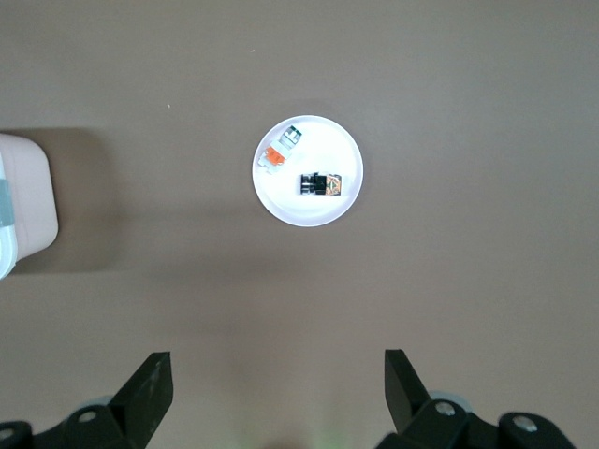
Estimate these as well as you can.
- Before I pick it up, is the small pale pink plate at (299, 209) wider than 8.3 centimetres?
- Yes
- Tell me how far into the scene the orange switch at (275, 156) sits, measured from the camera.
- Approx. 59.0 centimetres
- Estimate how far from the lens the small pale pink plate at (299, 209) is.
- Approx. 62.9 centimetres
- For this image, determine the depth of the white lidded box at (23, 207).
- Approx. 54.2 centimetres
